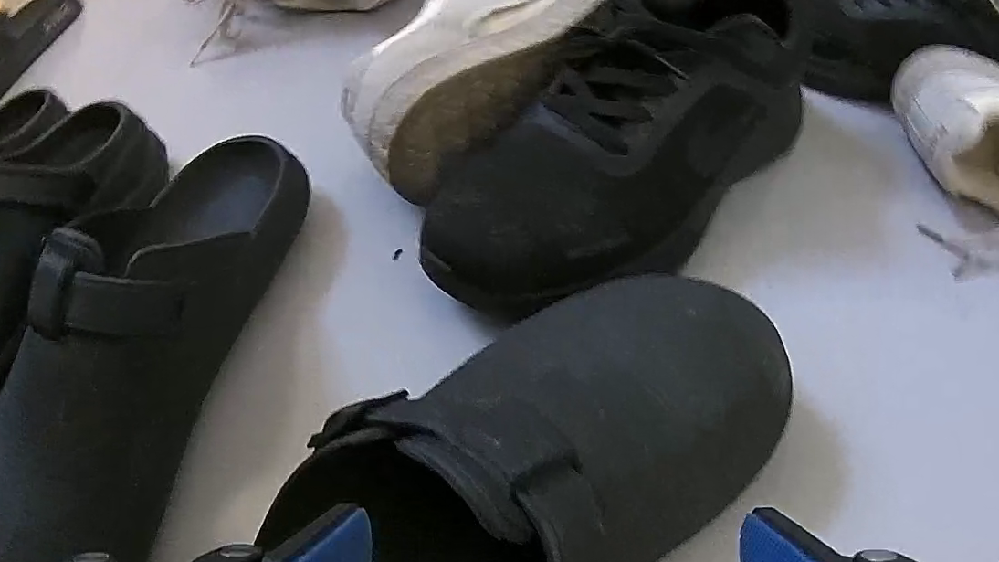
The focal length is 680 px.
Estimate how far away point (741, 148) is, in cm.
35.7
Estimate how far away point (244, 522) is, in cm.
27.3
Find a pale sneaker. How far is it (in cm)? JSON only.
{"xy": [475, 56], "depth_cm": 32.1}
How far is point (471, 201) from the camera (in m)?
0.30
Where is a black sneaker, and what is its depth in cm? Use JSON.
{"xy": [672, 97], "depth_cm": 31.0}
